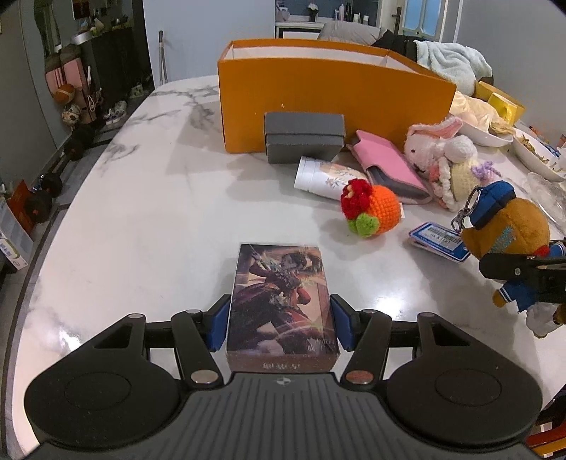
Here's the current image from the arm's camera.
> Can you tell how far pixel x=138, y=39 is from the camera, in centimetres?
205.7 cm
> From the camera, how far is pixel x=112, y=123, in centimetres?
199.8 cm
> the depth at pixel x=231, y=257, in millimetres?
192 mm
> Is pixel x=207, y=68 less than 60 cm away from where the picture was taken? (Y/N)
N
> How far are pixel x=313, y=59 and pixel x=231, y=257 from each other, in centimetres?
19.4 cm
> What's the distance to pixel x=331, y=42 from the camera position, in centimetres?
33.7 cm
